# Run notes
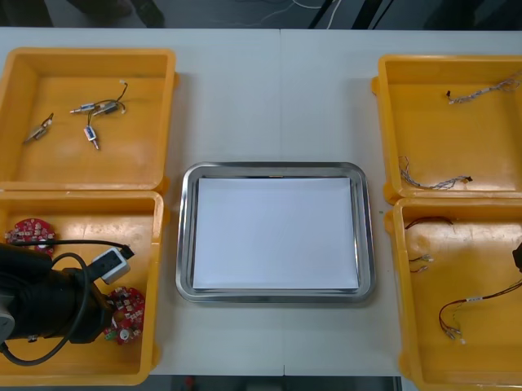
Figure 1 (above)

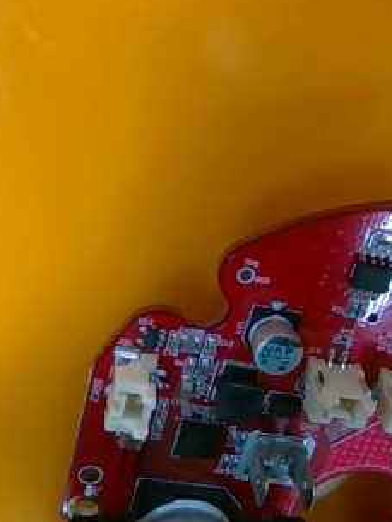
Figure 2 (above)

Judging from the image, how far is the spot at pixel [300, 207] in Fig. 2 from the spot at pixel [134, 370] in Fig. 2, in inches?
roughly 1.4 inches

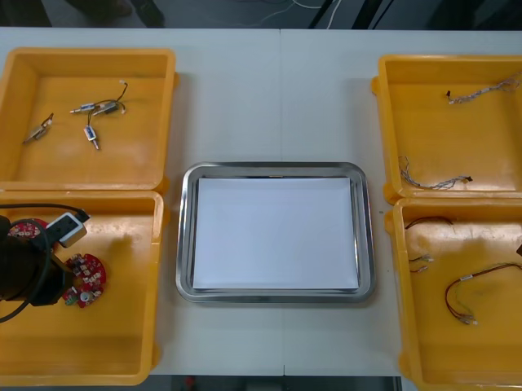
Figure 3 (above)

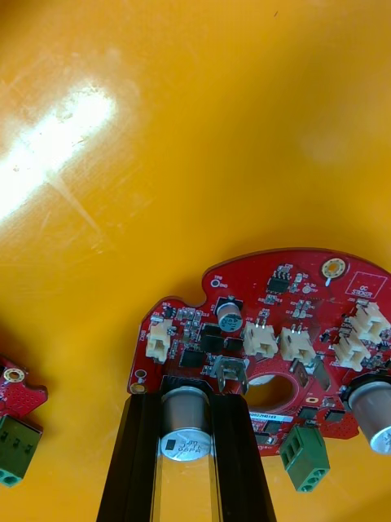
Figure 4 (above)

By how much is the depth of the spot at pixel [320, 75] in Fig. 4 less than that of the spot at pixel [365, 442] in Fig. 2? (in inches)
0.8 inches

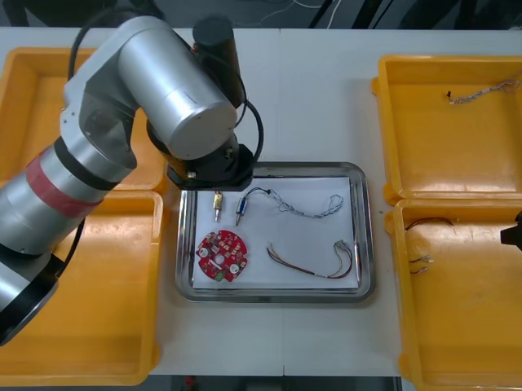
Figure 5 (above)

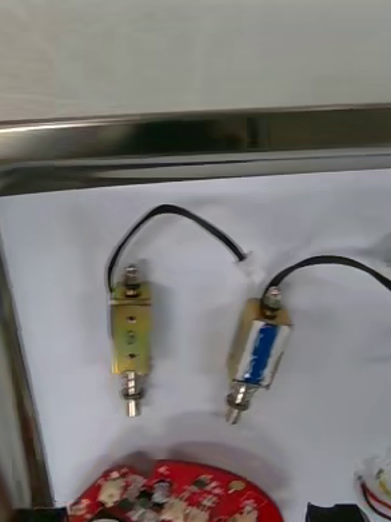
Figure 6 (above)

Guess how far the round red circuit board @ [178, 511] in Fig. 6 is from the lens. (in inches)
roughly 8.2 inches

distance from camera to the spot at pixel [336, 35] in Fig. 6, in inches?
roughly 6.6 inches

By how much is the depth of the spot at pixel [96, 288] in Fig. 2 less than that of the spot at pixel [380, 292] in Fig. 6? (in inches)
3.8 inches

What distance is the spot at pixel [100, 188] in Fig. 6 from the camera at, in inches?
roughly 6.9 inches

